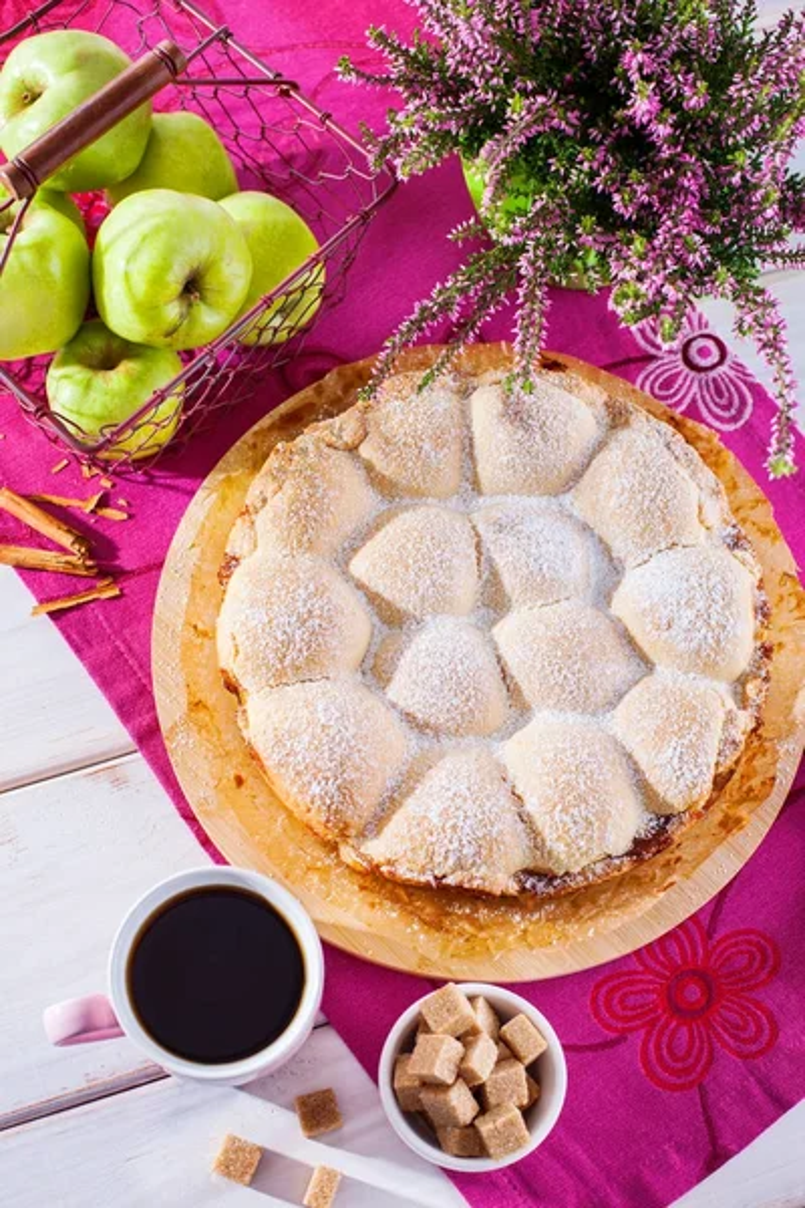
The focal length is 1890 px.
A gripper closing on the white coffee cup needs an opening of about 9cm.
Judging from the image, the cinnamon stick located at 79,598 is about 4cm long.
The breadth of the white ceramic bowl is about 8cm.
